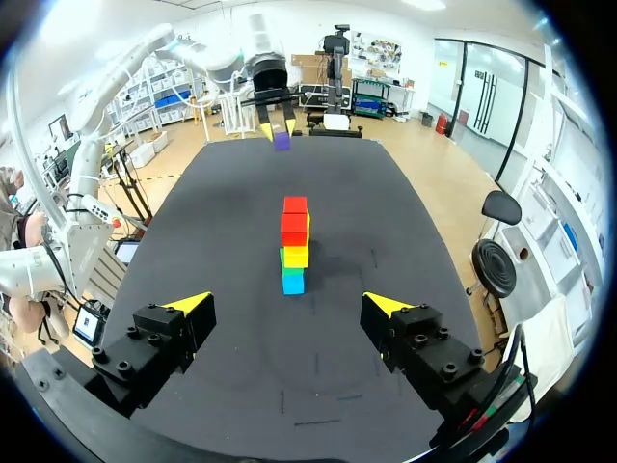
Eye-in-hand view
Depth estimate for the spot at (349, 155), please. [m] Leave out the unit. 0.60
The spot at (341, 123): less than 5 metres from camera? (yes/no) yes
Estimate the distance from the camera to the spot at (454, 168). [m] Leave out the unit. 2.17
Which has more distance from the camera: the spot at (192, 310) or the spot at (455, 136)? spot at (455, 136)
